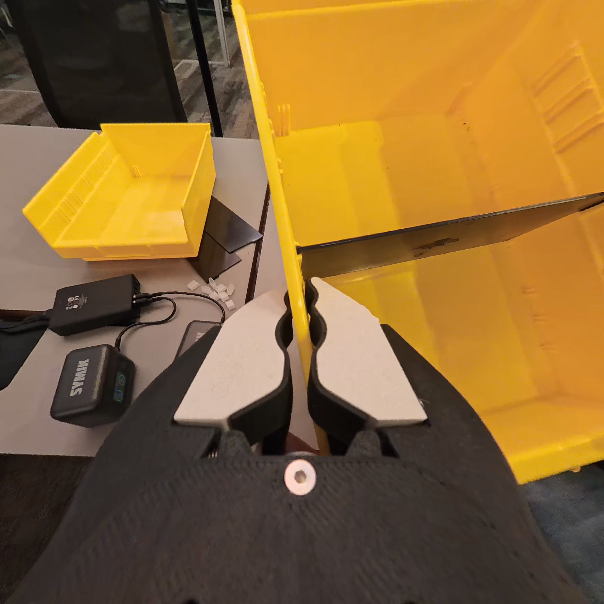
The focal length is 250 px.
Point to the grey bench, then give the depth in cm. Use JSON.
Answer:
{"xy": [29, 425], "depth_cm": 28.9}

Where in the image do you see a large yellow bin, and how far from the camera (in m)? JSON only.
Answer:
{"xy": [425, 81], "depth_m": 0.193}

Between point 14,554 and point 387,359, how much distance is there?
1.266 metres

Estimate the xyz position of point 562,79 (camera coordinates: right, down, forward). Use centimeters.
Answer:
(16.8, -14.4, 16.4)

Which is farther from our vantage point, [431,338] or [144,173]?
[144,173]

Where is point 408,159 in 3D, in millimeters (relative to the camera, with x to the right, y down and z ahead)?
(89, -119, 211)

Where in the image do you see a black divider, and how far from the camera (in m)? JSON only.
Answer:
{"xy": [457, 243], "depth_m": 0.181}

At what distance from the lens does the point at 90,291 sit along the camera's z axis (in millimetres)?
365

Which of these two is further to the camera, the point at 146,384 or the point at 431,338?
the point at 146,384

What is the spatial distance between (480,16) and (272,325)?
24.0 cm

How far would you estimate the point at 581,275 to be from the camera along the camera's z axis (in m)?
0.171

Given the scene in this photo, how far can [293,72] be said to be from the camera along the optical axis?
16.8 centimetres

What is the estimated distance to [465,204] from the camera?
20.9 centimetres

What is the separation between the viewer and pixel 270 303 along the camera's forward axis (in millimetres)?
105

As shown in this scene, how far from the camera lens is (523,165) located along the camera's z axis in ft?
0.627

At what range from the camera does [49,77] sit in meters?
0.815

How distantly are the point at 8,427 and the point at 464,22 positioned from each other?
1.833 feet

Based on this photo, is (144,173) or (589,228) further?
(144,173)

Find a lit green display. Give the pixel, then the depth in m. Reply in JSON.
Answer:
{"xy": [120, 387], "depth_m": 0.291}

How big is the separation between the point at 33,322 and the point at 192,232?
0.820 feet

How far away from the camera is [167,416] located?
0.209 feet

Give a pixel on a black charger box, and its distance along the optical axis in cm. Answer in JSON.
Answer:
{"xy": [94, 304], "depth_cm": 35.4}

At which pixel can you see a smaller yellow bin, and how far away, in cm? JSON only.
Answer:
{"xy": [127, 199], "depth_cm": 52.6}
